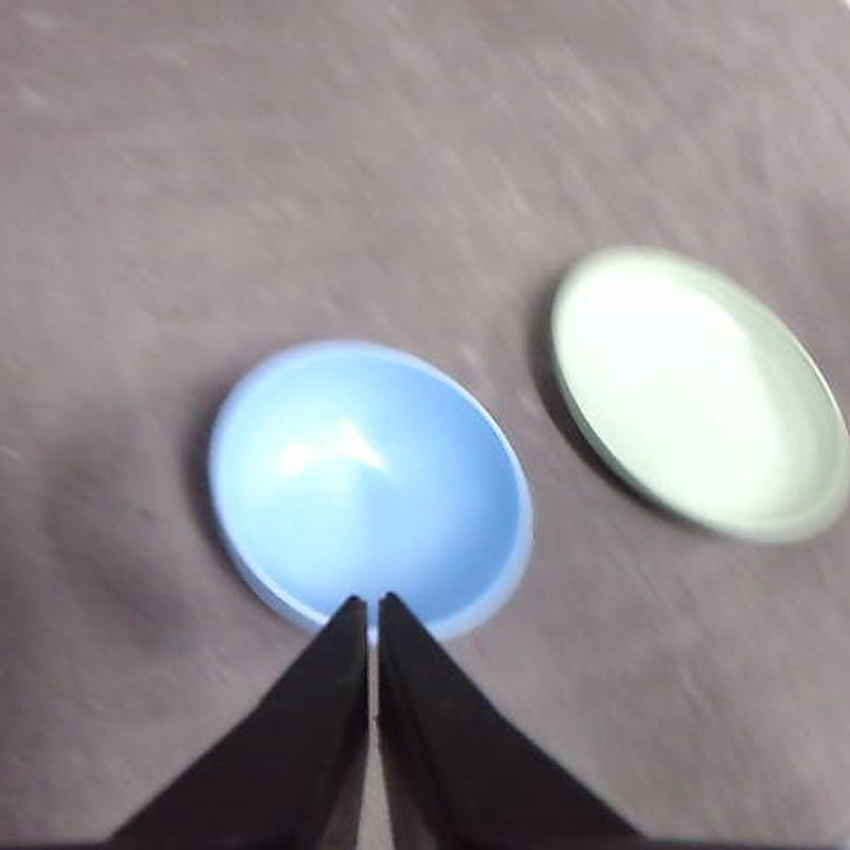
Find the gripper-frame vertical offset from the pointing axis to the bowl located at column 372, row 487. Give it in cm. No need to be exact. Down 9 centimetres
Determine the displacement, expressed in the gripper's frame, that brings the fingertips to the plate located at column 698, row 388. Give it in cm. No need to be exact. Right 20 centimetres, down 8 centimetres and forward 38 centimetres
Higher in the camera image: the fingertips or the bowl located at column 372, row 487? The bowl located at column 372, row 487
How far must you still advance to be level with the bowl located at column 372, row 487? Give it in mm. 240 millimetres
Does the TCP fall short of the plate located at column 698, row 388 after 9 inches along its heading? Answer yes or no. Yes
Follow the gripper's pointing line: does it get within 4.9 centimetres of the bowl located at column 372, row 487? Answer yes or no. No
